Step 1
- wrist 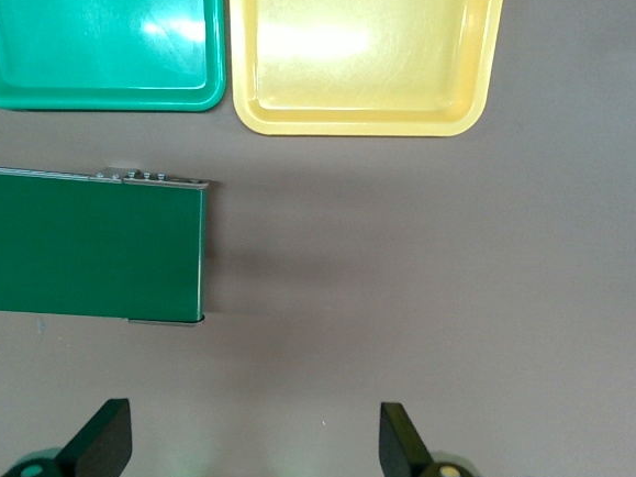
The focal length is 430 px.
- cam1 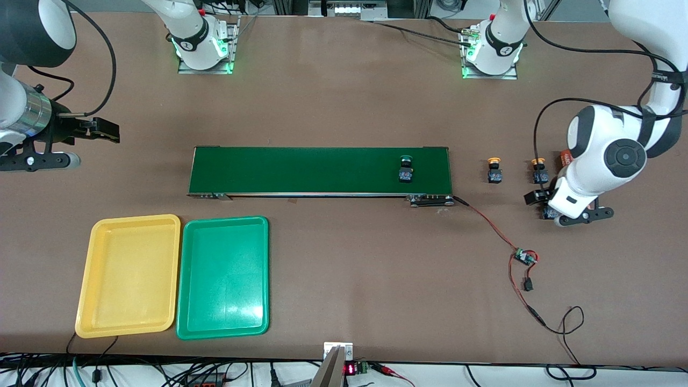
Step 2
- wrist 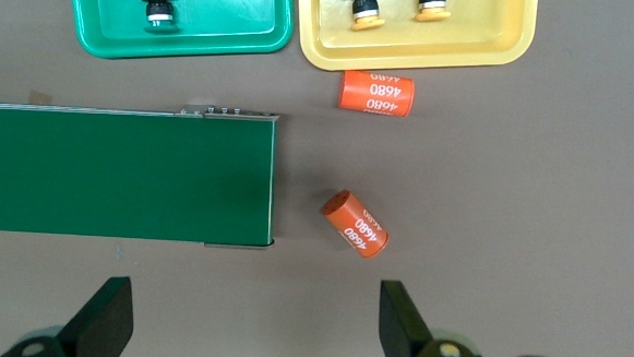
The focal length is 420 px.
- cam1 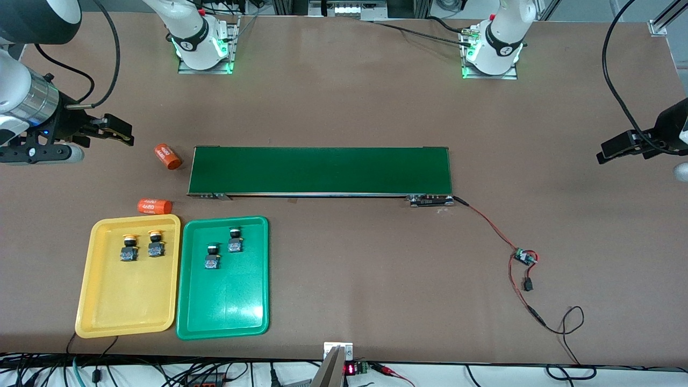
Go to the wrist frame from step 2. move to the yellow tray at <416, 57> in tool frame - Right by 163 millimeters, then up by 114 millimeters, then forward by 339 millimeters
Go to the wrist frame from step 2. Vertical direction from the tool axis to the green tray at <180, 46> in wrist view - Up
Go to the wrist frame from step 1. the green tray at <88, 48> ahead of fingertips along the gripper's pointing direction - 299 millimeters
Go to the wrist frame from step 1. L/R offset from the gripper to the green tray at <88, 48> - Left by 190 millimeters
